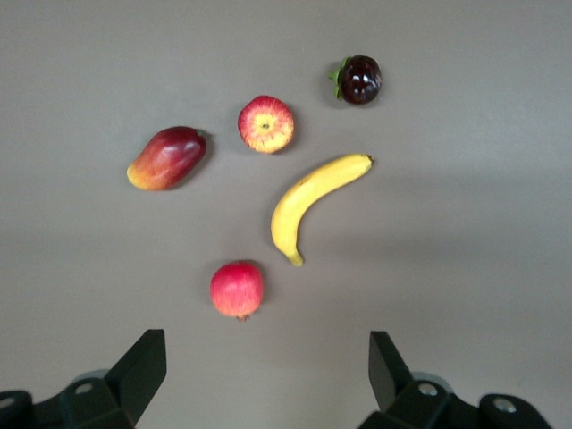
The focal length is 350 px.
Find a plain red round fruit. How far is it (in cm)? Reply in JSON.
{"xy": [237, 286], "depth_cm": 48.3}
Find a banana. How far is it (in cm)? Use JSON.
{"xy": [340, 172], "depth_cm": 47.3}
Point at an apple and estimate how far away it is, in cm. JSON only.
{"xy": [264, 120], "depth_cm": 43.9}
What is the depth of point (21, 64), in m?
0.500
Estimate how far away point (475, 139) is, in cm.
48.9
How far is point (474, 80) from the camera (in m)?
0.475
